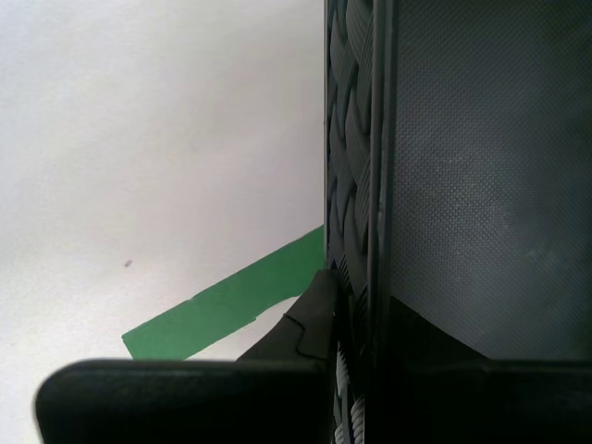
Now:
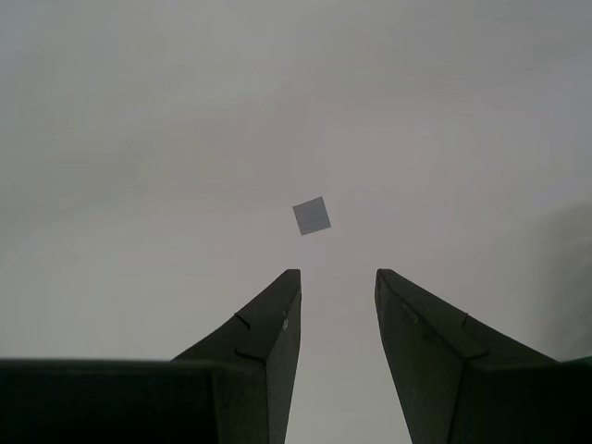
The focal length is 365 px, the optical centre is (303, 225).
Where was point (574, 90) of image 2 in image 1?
out of view
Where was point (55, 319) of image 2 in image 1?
out of view
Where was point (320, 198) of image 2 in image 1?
out of view
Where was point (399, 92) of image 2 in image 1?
out of view
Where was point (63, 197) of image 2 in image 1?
out of view
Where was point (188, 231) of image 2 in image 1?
out of view
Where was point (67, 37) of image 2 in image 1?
out of view
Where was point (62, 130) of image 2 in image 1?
out of view
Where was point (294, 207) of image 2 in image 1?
out of view
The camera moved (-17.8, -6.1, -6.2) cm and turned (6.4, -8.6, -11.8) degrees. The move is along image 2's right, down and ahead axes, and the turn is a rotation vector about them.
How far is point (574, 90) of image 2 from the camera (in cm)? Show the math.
Match in image 1: out of view, so can't triangulate
Depth ~ 26.1 cm
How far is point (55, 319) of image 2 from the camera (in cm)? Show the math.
Match in image 1: out of view, so can't triangulate
Depth ~ 27.1 cm
